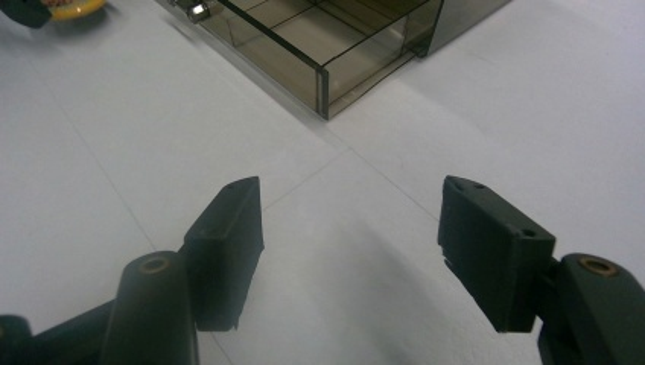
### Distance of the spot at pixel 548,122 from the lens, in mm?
The depth is 172 mm.

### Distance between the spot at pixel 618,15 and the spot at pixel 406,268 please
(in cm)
Somewhere around 24.8 cm.

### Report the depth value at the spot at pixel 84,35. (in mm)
The depth is 199 mm.

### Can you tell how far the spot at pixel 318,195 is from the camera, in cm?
The depth is 14.4 cm.

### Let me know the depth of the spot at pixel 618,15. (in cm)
Approximately 22.8 cm.

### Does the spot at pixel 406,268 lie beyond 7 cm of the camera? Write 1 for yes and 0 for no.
1

